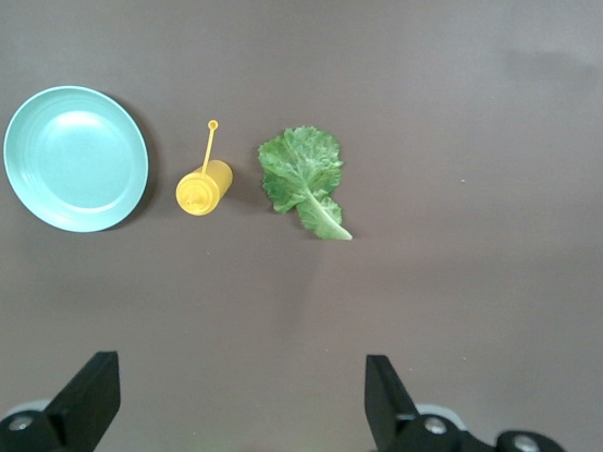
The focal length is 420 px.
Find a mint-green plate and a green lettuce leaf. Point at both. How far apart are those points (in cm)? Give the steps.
Mint-green plate: at (75, 159), depth ≈ 59.2 cm
Green lettuce leaf: at (299, 172), depth ≈ 57.8 cm
Offset across the image ≈ 31.6 cm
Depth offset = 59.2 - 57.8 = 1.4 cm
Total distance = √(offset across the image² + depth offset²) = √(31.6² + 1.4²) = 31.6 cm
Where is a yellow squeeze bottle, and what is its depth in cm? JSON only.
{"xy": [204, 188], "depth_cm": 45.2}
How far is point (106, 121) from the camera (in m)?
0.577
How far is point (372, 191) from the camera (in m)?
0.603
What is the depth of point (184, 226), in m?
0.617
